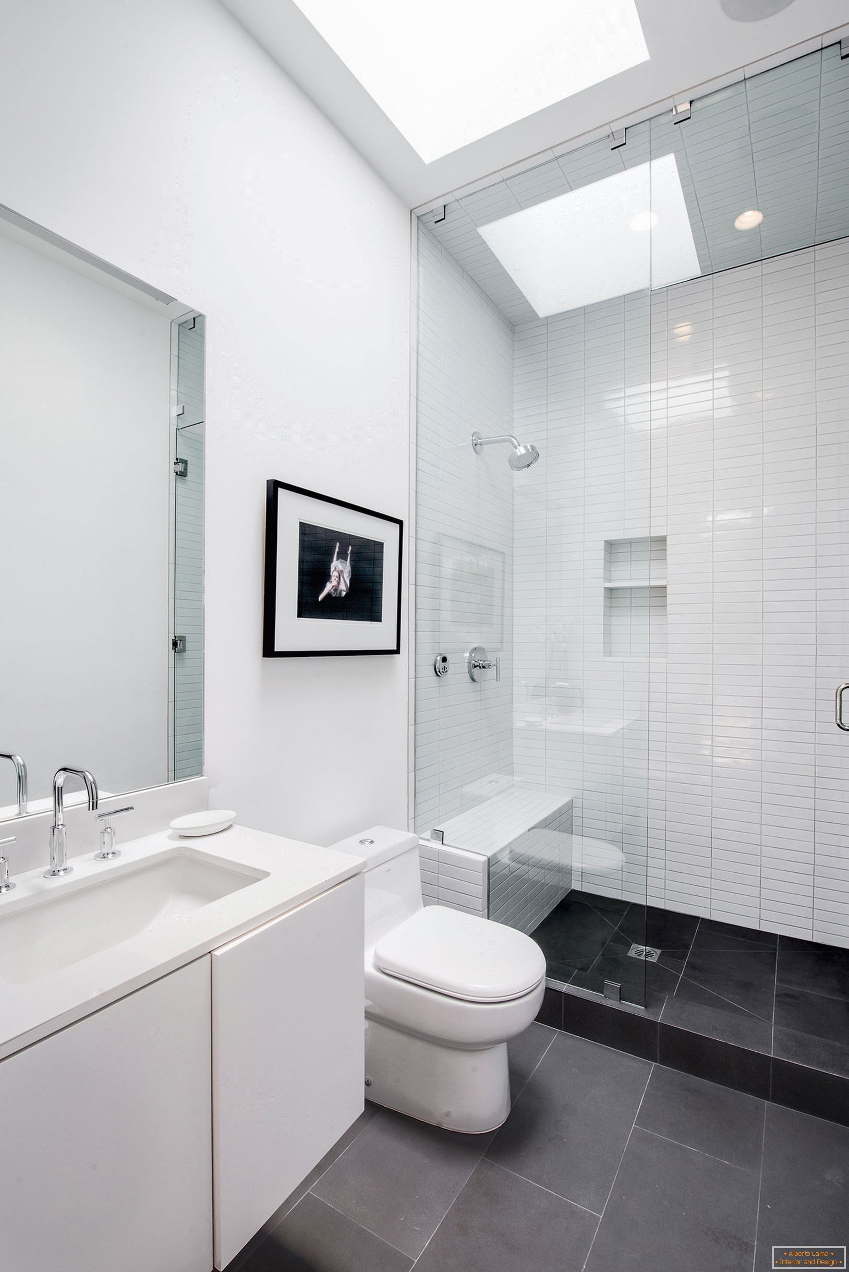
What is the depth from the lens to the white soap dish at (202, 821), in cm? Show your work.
Opposite edges: (170, 829), (236, 817)
Real size parallel to the image plane ≈ 14.4 cm
Size in the image = sqrt((236 - 170)^2 + (829 - 817)^2) = 67 px
Focal length ≈ 630 px
Depth = focal length * real size / size in the image = 630 * 14.4 / 67 = 135.4 cm
